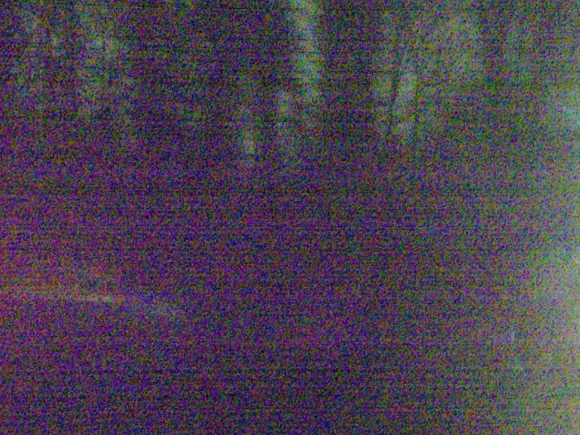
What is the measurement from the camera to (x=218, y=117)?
19.0m

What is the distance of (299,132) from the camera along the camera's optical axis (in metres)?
25.7

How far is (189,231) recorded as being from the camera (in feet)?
23.7

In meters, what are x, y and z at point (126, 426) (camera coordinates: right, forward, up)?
(-2.16, 11.03, -2.75)

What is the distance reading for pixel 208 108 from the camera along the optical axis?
19.0 meters

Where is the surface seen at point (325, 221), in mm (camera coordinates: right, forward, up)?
(351, 7417, -37)

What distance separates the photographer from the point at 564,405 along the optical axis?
967cm

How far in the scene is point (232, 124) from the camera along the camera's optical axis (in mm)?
19467

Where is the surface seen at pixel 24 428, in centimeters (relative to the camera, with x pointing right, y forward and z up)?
(-294, 934, -231)

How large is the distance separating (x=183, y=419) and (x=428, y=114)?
526 centimetres

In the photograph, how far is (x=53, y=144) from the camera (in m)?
6.42

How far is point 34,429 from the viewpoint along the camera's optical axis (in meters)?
9.04

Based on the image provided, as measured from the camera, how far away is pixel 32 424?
9.18 meters
